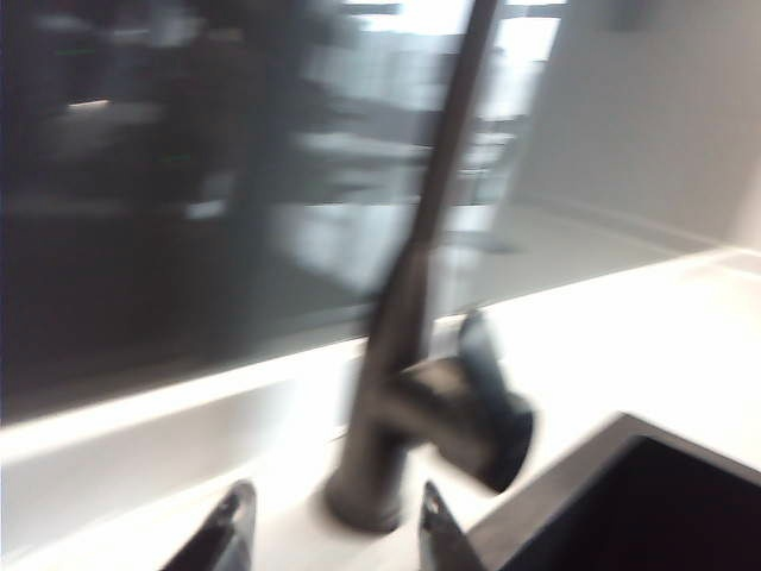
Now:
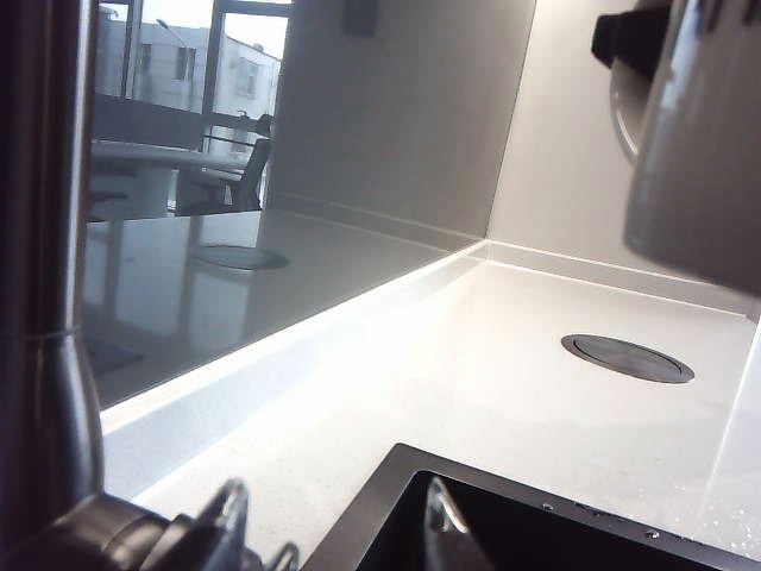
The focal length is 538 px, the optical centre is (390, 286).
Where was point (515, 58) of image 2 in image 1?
out of view
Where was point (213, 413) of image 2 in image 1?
hidden
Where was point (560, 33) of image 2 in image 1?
out of view
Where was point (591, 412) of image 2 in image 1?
out of view
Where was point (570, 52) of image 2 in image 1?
out of view
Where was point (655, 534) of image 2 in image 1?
out of view
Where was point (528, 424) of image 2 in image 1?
out of view
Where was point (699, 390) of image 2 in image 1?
out of view
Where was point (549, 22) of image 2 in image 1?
out of view
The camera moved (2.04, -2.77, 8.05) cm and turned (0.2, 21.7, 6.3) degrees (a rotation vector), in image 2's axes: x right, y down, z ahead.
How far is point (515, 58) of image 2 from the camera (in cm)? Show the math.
Match in image 1: out of view, so can't triangulate
Estimated depth: about 122.4 cm
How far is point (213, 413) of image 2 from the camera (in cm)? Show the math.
Match in image 1: hidden, so can't triangulate
Estimated depth: about 37.4 cm
